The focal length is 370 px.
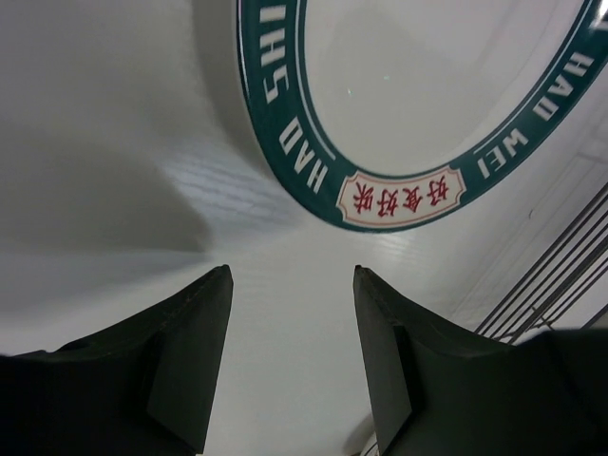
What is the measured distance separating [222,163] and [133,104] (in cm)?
3.5

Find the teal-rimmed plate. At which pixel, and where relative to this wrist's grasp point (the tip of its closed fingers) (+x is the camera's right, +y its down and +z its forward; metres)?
(408,95), offset (0.047, -0.072, -0.001)

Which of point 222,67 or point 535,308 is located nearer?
point 222,67

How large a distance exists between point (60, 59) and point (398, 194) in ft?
0.433

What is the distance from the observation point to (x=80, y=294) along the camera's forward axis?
13.5 cm

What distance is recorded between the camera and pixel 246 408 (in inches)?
10.15

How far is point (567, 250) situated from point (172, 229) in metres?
0.382

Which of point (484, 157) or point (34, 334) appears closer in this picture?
point (34, 334)

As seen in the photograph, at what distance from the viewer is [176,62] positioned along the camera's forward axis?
0.103 meters

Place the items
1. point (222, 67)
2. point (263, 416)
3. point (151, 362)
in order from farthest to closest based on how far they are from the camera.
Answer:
point (263, 416) > point (222, 67) > point (151, 362)

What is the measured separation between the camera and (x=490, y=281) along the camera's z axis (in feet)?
1.080

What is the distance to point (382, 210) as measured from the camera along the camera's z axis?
0.545 ft

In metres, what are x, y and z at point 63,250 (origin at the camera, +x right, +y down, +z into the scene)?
(-0.081, 0.007, 0.122)

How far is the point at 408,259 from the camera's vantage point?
0.771 ft

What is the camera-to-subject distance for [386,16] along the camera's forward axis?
4.83 inches

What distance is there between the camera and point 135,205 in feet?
0.409

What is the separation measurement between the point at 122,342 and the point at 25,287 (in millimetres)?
74

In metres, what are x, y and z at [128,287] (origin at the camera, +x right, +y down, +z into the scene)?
(-0.070, 0.023, 0.144)
